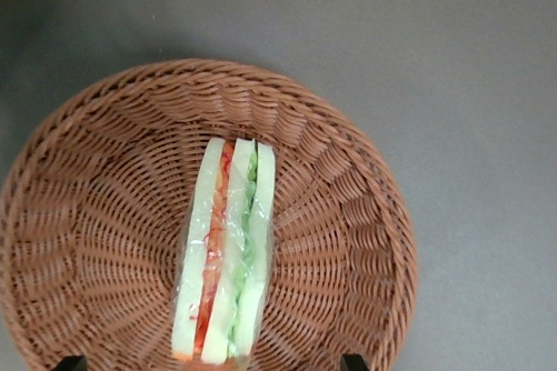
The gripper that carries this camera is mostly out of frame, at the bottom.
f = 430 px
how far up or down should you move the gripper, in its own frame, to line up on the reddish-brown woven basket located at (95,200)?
1.7 inches up
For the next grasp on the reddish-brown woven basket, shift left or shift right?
left
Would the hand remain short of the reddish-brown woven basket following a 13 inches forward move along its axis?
no
